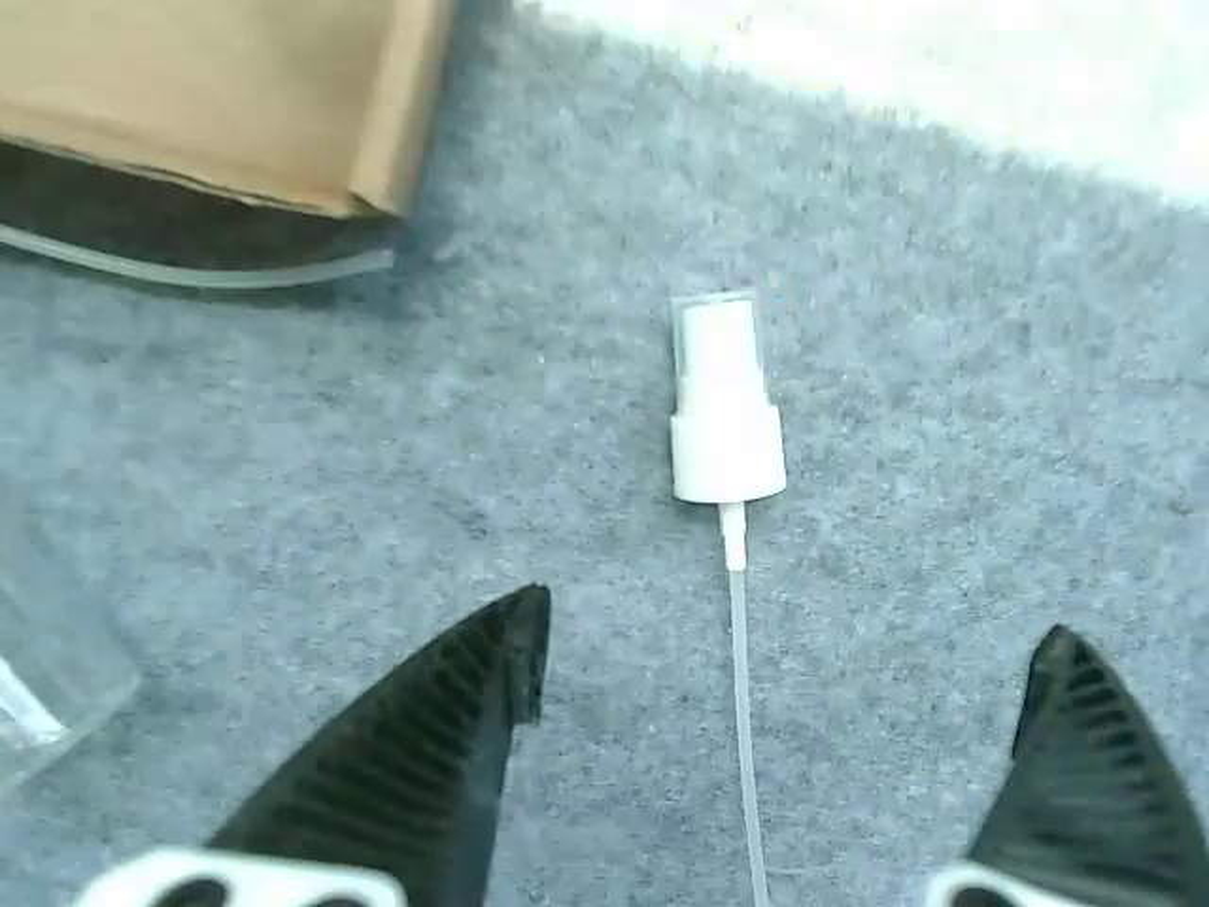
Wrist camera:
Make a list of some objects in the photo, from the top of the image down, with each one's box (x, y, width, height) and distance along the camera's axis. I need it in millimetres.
- brown cardboard box: [0, 0, 455, 217], 166 mm
- white spray pump nozzle: [671, 293, 115, 212], 168 mm
- clear plastic bottle: [0, 480, 140, 314], 185 mm
- translucent plastic tube: [729, 571, 42, 336], 194 mm

